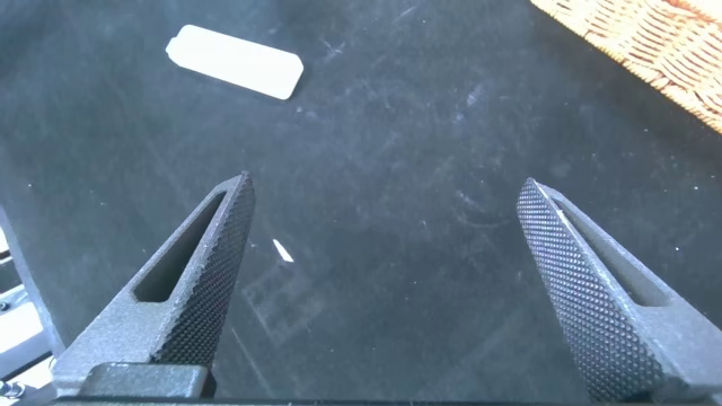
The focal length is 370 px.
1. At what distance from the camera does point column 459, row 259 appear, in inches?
9.7 in
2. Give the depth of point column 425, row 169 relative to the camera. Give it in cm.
26.6 cm
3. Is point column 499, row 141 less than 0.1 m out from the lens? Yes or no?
No
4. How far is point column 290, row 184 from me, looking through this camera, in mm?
284 mm
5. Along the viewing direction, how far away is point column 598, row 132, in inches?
9.7 in
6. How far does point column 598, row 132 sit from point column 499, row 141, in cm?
6.5 cm
